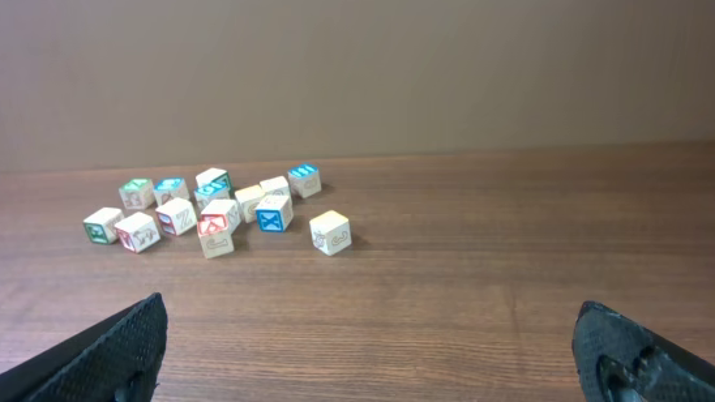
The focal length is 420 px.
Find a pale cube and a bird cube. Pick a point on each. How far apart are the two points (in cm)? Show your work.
Pale cube: pixel (137, 191), depth: about 53.8 cm
Bird cube: pixel (137, 232), depth: about 45.4 cm
Offset in the image plane: about 6.1 cm
Depth offset = 53.8 - 45.4 = 8.4 cm
Total distance = sqrt(offset in the image plane^2 + depth offset^2) = sqrt(6.1^2 + 8.4^2) = 10.4 cm
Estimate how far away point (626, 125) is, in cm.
58.3
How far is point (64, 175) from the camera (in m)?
0.681
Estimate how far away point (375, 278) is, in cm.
38.3
